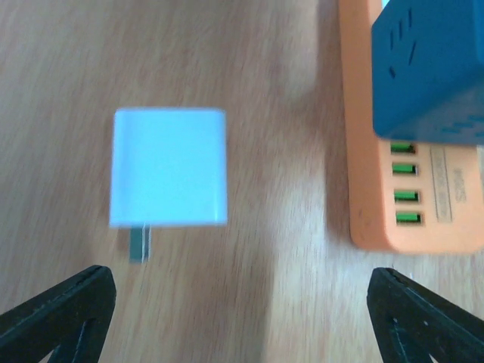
For the fingers to point straight at the blue plastic cube socket @ x=427, y=52, how much horizontal and vertical travel is needed? Report lengths in mm.

right: 61 and up: 67

How far forward must the end effector still travel before its fingertips draw level with the orange power strip? Report lengths in mm. Leave out the unit.

44

Forward distance along the gripper's pointing direction, fingertips to the blue plastic cube socket @ x=427, y=52? Report lengths in mm. Leave out the unit.

36

